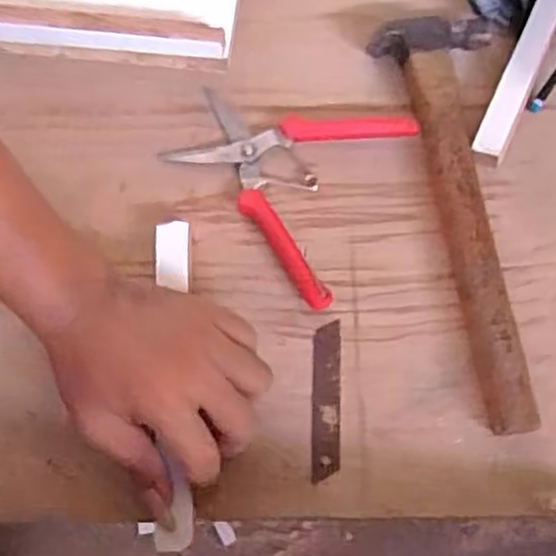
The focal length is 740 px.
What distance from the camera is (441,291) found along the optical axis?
0.500m

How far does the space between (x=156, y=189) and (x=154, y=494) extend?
0.211m

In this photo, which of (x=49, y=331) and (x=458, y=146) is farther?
(x=458, y=146)

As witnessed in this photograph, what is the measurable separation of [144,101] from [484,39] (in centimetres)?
26.0

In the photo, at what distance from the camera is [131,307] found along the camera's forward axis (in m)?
0.430

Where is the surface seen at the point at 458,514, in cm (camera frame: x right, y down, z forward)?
(10.9, 14.2, 45.3)

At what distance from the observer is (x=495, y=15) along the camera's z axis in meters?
0.552

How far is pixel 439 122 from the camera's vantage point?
1.696ft

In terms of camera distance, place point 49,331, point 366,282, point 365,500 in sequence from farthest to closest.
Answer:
point 366,282
point 365,500
point 49,331

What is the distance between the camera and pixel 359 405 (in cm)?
47.4

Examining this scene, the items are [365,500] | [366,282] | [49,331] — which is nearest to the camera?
[49,331]

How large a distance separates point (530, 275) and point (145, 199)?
0.895 ft

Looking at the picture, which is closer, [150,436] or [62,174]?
[150,436]

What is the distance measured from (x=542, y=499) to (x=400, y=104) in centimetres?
28.5

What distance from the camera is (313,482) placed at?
457 mm

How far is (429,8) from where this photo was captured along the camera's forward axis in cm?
56.7

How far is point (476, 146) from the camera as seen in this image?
1.686ft

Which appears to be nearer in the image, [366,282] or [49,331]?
[49,331]

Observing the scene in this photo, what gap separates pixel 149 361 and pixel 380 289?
0.551 feet

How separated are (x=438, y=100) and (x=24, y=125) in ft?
0.994

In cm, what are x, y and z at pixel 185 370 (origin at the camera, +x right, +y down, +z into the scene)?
(-5.2, 5.2, 42.4)

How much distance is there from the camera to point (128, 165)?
0.531 meters

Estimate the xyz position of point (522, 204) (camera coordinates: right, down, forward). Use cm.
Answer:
(17.5, -5.3, 52.4)
